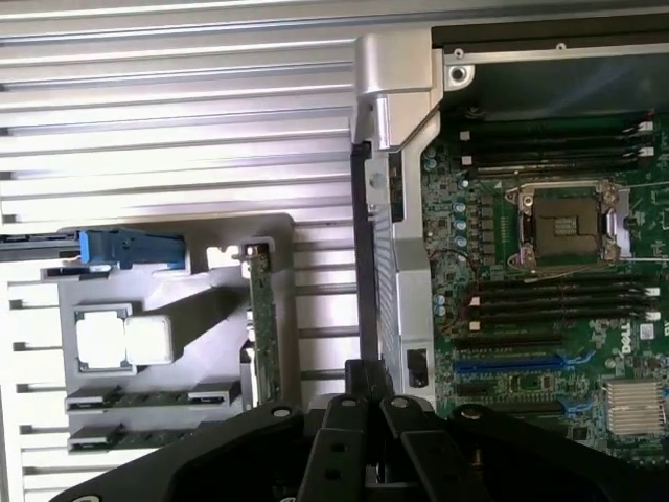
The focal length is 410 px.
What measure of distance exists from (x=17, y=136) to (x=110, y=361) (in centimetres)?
22.8

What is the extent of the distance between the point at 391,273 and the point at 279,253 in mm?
157

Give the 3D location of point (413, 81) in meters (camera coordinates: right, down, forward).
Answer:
(0.039, -0.086, 0.201)

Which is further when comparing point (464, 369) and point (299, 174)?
point (299, 174)

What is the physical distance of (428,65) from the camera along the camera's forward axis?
201 millimetres

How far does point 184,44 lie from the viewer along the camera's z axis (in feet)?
1.228

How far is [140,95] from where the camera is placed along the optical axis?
14.85 inches

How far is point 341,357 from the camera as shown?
380 millimetres

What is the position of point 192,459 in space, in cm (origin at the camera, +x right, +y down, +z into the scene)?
(-2.9, 4.2, 8.3)

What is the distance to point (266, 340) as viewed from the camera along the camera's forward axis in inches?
12.64

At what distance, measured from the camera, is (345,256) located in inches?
14.81

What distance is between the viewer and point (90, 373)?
364 mm

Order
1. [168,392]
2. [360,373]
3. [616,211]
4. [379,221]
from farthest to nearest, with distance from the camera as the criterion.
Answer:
[168,392]
[616,211]
[379,221]
[360,373]

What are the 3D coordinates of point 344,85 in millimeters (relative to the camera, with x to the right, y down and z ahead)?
(10, -154, 370)

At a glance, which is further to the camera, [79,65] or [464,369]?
[79,65]

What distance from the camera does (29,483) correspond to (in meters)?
0.390

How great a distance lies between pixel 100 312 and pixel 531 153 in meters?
0.400

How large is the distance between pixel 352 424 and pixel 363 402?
15 millimetres

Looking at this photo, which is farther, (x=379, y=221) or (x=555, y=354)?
(x=555, y=354)

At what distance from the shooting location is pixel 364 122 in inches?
10.38

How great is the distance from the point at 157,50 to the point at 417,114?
0.955ft

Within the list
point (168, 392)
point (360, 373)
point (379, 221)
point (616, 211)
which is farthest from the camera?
point (168, 392)

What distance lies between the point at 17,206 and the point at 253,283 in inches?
10.42
